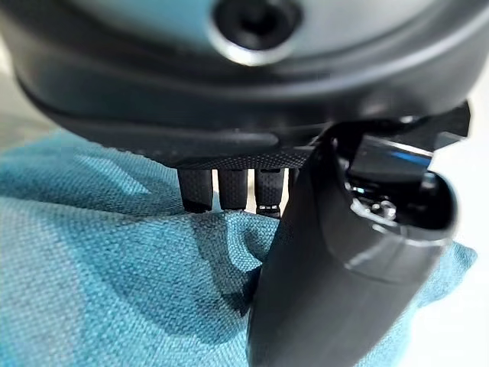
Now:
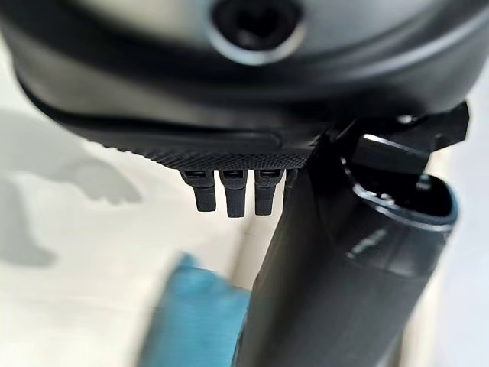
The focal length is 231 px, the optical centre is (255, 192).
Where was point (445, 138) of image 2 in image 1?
on the gripper
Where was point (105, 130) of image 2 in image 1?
on the gripper
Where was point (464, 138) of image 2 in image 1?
on the gripper
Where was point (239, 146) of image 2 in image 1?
on the gripper
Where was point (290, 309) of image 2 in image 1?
on the gripper
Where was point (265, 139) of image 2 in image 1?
on the gripper
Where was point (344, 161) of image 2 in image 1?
on the gripper
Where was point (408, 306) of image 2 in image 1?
on the gripper
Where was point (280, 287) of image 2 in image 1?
on the gripper
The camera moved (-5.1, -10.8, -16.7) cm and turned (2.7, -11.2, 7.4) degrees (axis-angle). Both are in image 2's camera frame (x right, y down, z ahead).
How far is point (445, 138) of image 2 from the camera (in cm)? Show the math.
Same point in image 1: it moves with the camera, so can't triangulate
Estimated depth ~ 5.8 cm
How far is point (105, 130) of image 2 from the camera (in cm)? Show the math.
Same point in image 1: it moves with the camera, so can't triangulate
Estimated depth ~ 5.7 cm
